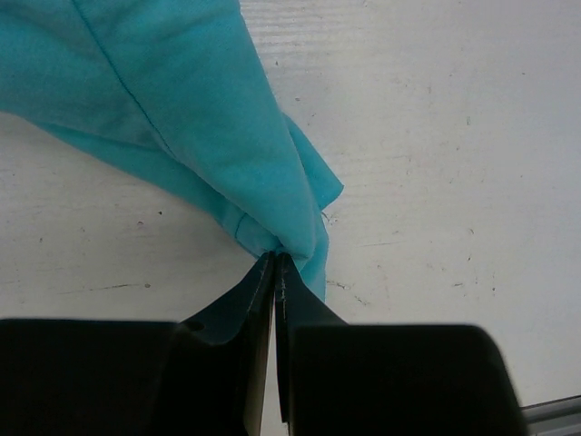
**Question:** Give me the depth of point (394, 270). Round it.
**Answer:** 21 cm

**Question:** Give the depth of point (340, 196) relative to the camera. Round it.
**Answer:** 19 cm

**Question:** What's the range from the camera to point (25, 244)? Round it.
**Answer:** 16 cm

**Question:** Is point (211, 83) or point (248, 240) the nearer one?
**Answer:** point (211, 83)

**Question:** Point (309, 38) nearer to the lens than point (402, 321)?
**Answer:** yes

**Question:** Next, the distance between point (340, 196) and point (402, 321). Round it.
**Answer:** 10 cm

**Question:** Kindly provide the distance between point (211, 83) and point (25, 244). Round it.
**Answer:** 12 cm

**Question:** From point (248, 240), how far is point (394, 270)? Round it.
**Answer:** 9 cm

